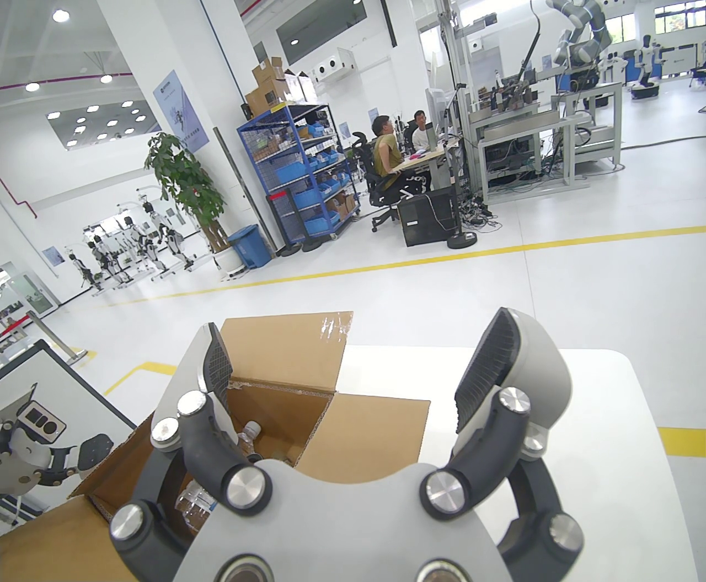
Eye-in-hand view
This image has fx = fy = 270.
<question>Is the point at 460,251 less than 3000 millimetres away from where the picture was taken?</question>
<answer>Yes.</answer>
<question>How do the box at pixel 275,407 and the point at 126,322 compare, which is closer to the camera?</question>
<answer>box at pixel 275,407</answer>
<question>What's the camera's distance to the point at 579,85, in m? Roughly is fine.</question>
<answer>2.51</answer>
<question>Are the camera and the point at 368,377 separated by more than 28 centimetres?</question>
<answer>Yes.</answer>
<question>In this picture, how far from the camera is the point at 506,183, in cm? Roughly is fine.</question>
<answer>310</answer>
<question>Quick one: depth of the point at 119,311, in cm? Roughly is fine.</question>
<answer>406</answer>
